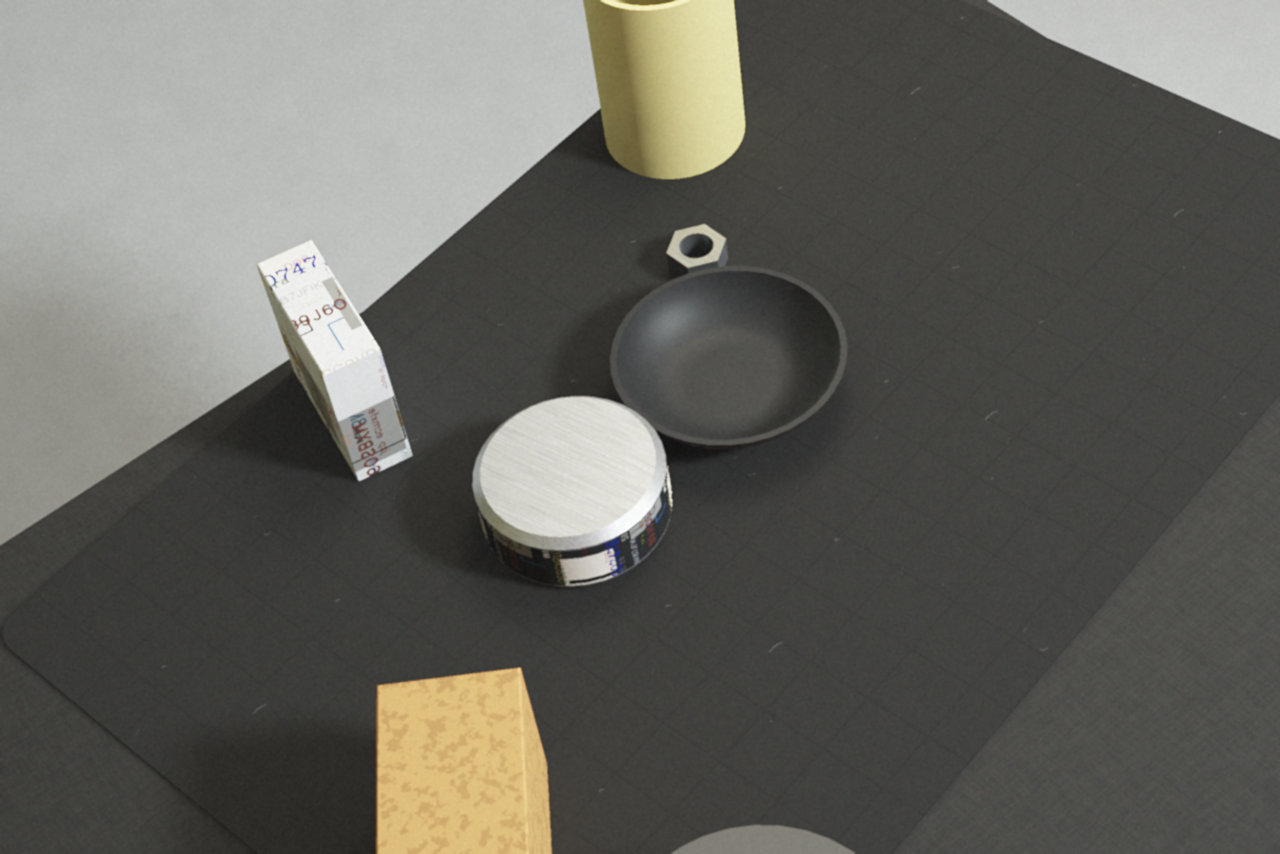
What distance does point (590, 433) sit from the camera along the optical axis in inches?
37.02

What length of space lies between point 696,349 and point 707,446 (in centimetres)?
7.6

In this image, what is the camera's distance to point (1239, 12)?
7.154 feet

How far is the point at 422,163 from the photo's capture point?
7.116 ft

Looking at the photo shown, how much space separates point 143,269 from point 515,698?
1.400m

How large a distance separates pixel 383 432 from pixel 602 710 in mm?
171

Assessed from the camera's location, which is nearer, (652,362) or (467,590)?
(467,590)

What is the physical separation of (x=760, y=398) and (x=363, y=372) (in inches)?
7.18

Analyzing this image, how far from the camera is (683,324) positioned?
39.75 inches

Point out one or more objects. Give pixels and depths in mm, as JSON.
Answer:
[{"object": "box", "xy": [335, 360], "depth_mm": 929}, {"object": "nut", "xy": [693, 245], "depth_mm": 1047}]

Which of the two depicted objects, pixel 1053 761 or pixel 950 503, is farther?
pixel 950 503

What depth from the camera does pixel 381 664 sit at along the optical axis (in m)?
0.917

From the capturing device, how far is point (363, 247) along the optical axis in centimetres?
210.2

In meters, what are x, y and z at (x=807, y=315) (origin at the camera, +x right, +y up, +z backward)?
(0.078, 0.052, -0.996)

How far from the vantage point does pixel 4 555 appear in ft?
3.213

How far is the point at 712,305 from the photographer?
3.321 ft

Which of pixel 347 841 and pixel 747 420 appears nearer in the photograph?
pixel 347 841

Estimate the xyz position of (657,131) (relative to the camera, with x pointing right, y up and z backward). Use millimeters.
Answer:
(9, 146, -1062)
